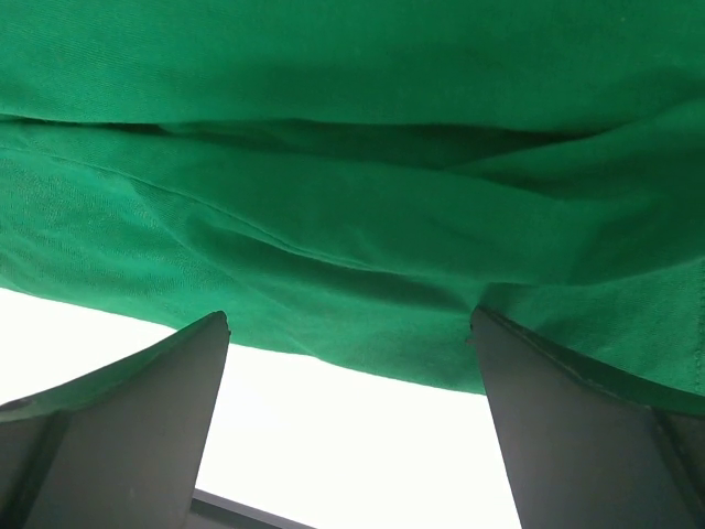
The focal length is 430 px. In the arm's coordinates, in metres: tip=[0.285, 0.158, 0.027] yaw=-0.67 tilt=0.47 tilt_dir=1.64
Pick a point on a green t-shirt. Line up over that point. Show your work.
Green t-shirt: at (353, 166)
Spot straight below the gripper: (355, 310)
Gap right in the picture ≈ -0.002 m
Gap up in the picture ≈ 0.051 m
Picture right, in the arm's axes = (cos(yaw), sin(yaw)) = (cos(-0.67), sin(-0.67)) = (0.784, -0.621)
Picture up, in the arm's axes = (-sin(yaw), cos(yaw)) = (0.621, 0.784)
Move = gap right * picture right + gap up * picture up = -0.002 * (0.784, -0.621) + 0.051 * (0.621, 0.784) = (0.030, 0.041) m
Target = tip + move = (0.285, 0.158) + (0.030, 0.041) = (0.315, 0.199) m
Distance to move = sqrt(0.030^2 + 0.041^2) = 0.051 m
Already lined up (within 0.02 m)? 0.051 >= 0.02, so no
